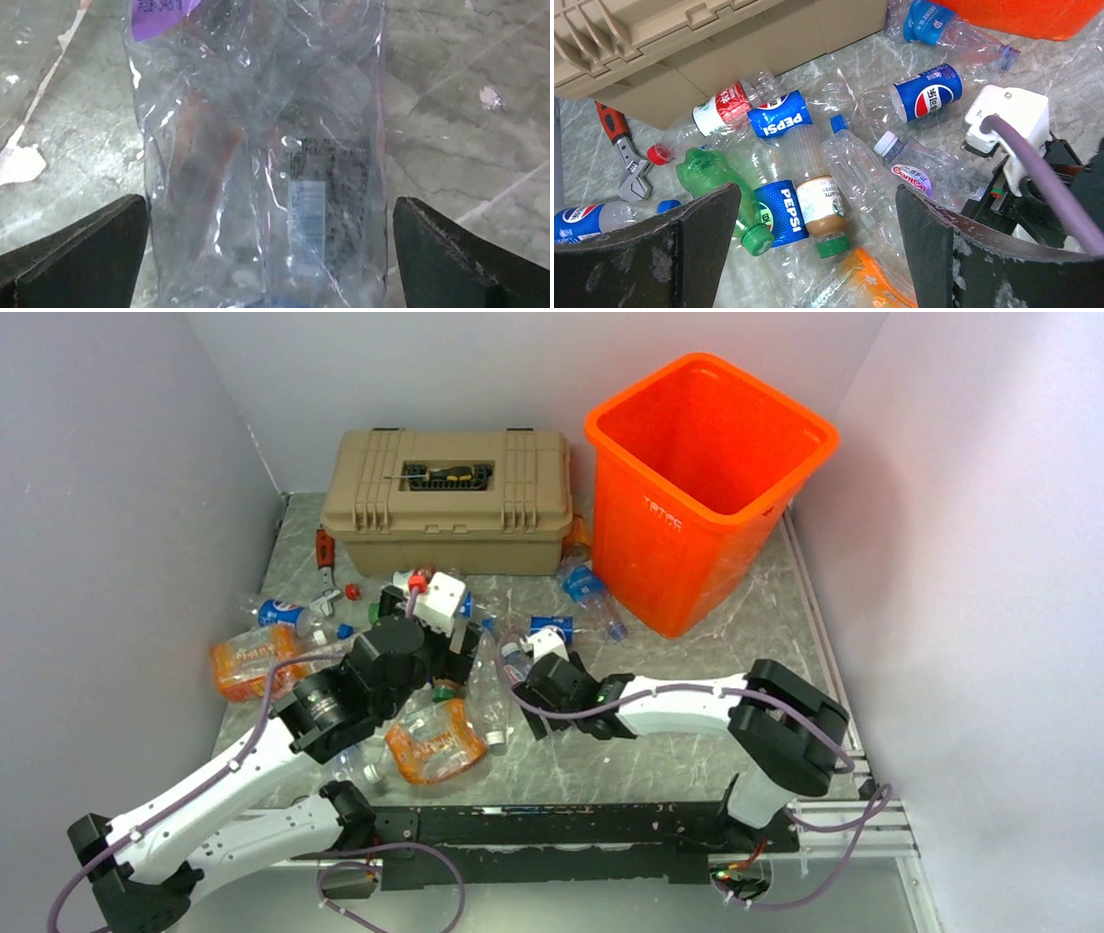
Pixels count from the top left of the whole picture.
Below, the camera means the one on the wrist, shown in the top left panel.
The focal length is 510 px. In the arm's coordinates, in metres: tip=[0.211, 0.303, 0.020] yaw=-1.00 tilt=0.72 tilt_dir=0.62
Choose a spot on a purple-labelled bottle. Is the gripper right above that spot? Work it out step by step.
Purple-labelled bottle: at (265, 158)
Going straight down, the gripper lands at: (272, 203)
Offset right in the image ≈ -0.002 m
Offset up in the image ≈ 0.013 m
Image right, in the arm's axes = (cos(yaw), sin(yaw)) = (cos(-1.00), sin(-1.00)) = (0.540, -0.841)
Image up, in the arm's axes = (-sin(yaw), cos(yaw)) = (0.841, 0.540)
Move = offset right × image right + offset up × image up = -0.002 × (0.540, -0.841) + 0.013 × (0.841, 0.540) = (0.010, 0.009) m
Target = tip + move = (0.211, 0.303) + (0.010, 0.009) = (0.221, 0.312) m
Length of the move = √(0.010² + 0.009²) = 0.013 m
Lined up (within 0.02 m)? 0.013 < 0.02, so yes
